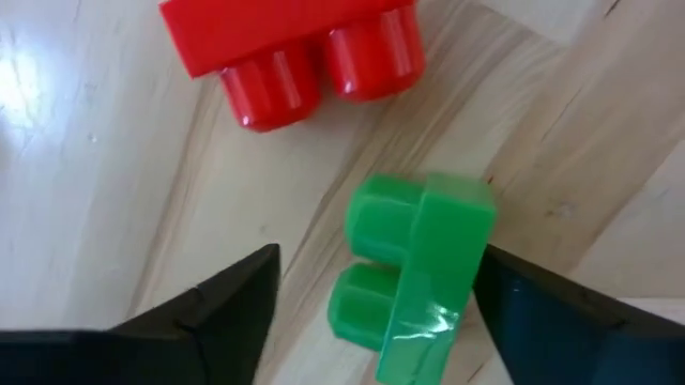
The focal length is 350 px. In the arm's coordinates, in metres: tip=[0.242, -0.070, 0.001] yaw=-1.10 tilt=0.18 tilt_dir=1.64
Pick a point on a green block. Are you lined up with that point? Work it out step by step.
Green block: at (412, 272)
Where the gripper would land: (377, 256)
Gap right in the image: about 0.010 m
Gap up in the image: about 0.005 m (measured parallel to the ground, though from here the point appears below the landing spot)
Image right, in the arm's axes = (cos(yaw), sin(yaw)) = (cos(-1.10), sin(-1.10)) = (0.454, -0.891)
Image up, in the arm's axes = (-sin(yaw), cos(yaw)) = (0.891, 0.454)
Move = gap right * image right + gap up * image up = 0.010 * (0.454, -0.891) + 0.005 * (0.891, 0.454) = (0.009, -0.007) m
Target = tip + move = (0.242, -0.070) + (0.009, -0.007) = (0.251, -0.077) m
Length of the move = sqrt(0.009^2 + (-0.007)^2) = 0.011 m
Lined up (within 0.02 m)? 0.011 < 0.02, so yes
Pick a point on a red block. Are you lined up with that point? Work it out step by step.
Red block: at (294, 44)
Where the gripper would land: (377, 256)
Gap right in the image: about -0.021 m
Gap up in the image: about 0.061 m
Image right, in the arm's axes = (cos(yaw), sin(yaw)) = (cos(-1.10), sin(-1.10)) = (0.454, -0.891)
Image up, in the arm's axes = (-sin(yaw), cos(yaw)) = (0.891, 0.454)
Move = gap right * image right + gap up * image up = -0.021 * (0.454, -0.891) + 0.061 * (0.891, 0.454) = (0.045, 0.046) m
Target = tip + move = (0.242, -0.070) + (0.045, 0.046) = (0.287, -0.024) m
Length of the move = sqrt(0.045^2 + 0.046^2) = 0.064 m
Lined up (within 0.02 m)? 0.064 >= 0.02, so no
